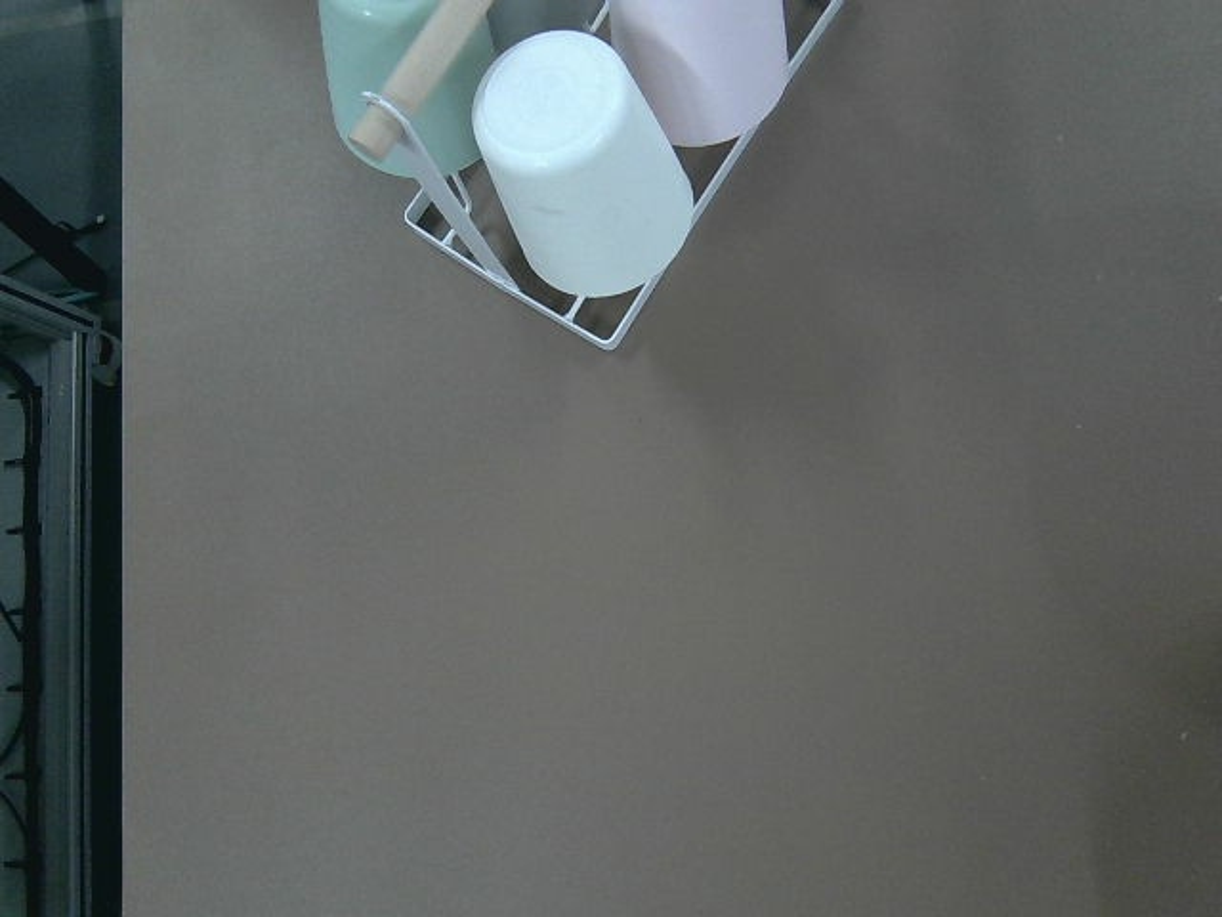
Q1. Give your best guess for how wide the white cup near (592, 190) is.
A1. 6.3 centimeters.

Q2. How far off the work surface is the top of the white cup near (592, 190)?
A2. 16.2 centimeters.

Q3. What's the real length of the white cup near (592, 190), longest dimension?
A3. 10.0 centimeters.

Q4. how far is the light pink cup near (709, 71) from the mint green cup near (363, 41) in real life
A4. 12.8 centimeters.

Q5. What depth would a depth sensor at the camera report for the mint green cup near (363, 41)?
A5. 32.3 centimeters.

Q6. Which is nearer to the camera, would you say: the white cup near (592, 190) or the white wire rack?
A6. The white cup.

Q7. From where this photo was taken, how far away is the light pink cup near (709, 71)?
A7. 33.8 centimeters.

